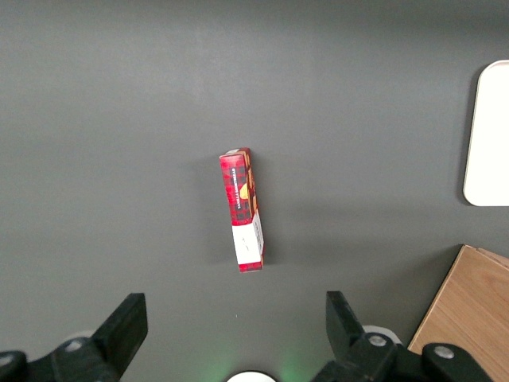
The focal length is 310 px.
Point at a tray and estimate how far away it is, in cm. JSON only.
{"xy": [488, 135], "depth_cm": 57.7}
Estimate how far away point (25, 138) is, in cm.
62.2
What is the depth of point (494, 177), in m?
0.59
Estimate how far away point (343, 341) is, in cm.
11.5
